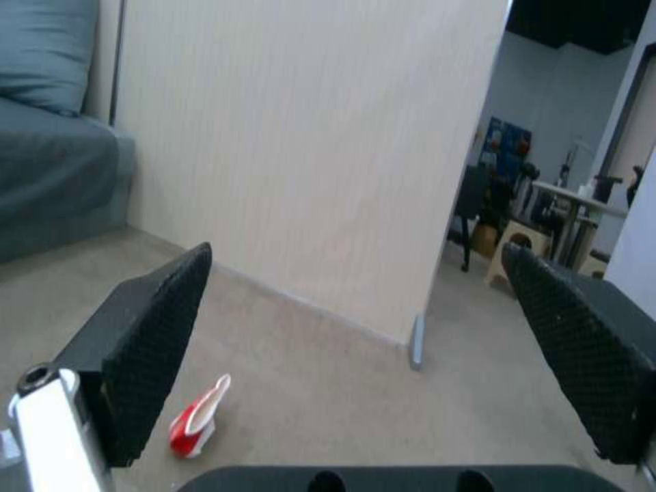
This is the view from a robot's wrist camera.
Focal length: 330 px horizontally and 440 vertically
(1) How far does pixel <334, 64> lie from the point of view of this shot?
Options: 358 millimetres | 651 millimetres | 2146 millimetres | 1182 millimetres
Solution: 1182 millimetres
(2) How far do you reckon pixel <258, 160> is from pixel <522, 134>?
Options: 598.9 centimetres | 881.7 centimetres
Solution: 598.9 centimetres
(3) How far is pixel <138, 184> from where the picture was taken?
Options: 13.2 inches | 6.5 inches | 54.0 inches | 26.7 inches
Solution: 54.0 inches
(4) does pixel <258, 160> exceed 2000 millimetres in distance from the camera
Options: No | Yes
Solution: No
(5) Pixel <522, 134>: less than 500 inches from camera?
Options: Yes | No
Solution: Yes
